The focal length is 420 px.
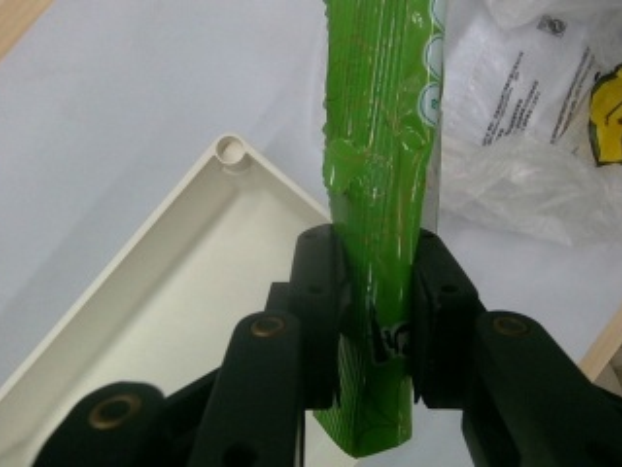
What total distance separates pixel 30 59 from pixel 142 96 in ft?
0.294

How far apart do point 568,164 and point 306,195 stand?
0.171 metres

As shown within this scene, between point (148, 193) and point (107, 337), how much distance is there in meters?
0.112

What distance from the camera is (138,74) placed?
0.329 m

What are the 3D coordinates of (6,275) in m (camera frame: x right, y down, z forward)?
(-0.231, 0.032, 0.326)

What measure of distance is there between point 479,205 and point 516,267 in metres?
0.075

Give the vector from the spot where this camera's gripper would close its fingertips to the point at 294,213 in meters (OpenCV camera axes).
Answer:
(-0.026, -0.023, 0.208)

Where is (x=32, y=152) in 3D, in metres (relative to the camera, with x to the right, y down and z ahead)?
(-0.213, -0.062, 0.327)

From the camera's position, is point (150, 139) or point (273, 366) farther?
point (150, 139)

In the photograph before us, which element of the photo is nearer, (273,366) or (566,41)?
(273,366)

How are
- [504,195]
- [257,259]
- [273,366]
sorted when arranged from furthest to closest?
[257,259] > [504,195] > [273,366]

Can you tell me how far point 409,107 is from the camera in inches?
3.39

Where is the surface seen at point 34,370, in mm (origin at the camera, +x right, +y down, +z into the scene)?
(-162, 80, 251)

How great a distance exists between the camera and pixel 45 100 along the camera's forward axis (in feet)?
1.075

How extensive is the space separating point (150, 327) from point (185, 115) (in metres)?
0.165

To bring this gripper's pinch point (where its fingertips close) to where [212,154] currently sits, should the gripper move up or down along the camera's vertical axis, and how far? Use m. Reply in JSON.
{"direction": "up", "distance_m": 0.053}

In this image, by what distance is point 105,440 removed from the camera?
53 millimetres

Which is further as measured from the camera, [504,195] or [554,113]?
[554,113]

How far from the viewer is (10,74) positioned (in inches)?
12.89

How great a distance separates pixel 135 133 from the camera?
1.078 feet

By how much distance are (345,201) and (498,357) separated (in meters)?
0.046

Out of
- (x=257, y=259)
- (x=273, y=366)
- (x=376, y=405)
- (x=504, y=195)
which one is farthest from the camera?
(x=257, y=259)

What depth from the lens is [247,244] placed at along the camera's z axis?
0.325 meters

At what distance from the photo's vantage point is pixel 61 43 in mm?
328

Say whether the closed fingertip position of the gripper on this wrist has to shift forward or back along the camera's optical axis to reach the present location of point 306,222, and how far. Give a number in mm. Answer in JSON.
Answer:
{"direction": "forward", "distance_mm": 209}

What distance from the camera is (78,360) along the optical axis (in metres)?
0.302

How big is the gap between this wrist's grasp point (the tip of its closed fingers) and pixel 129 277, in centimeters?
20.6
